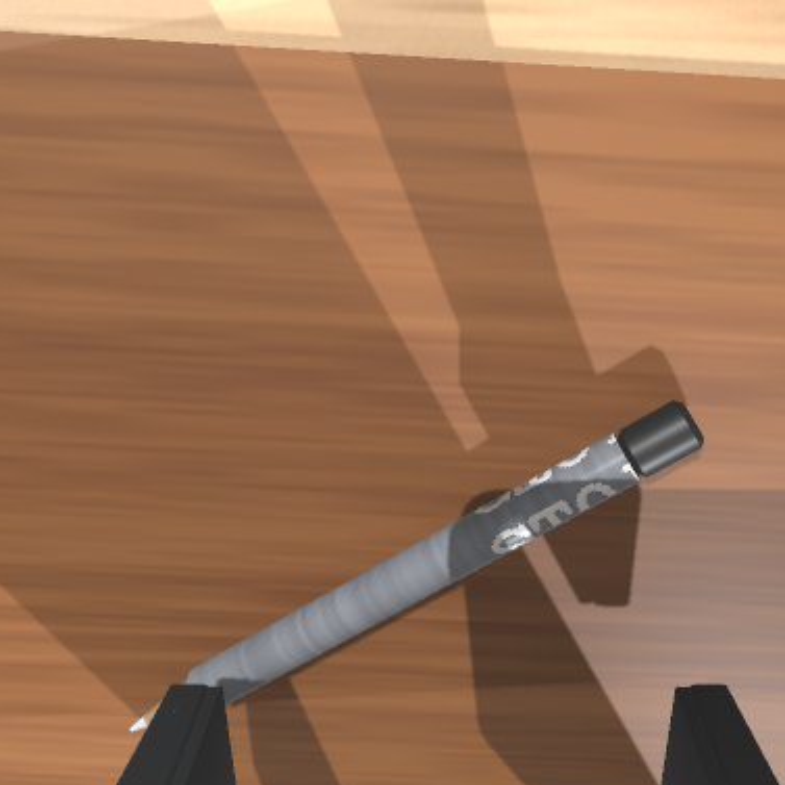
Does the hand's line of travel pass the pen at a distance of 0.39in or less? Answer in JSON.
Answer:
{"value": false}
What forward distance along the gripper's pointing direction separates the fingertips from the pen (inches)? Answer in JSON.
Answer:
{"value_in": 0.4}
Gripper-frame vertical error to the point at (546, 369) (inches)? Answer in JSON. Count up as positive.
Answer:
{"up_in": 2.0}
